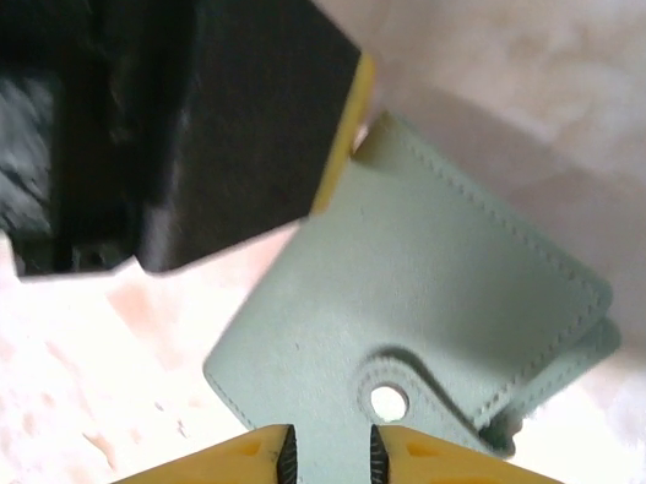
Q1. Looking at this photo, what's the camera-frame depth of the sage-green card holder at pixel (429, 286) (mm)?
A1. ~119 millimeters

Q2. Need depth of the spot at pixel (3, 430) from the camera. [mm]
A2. ~275 millimeters

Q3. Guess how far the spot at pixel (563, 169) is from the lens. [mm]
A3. ~116 millimeters

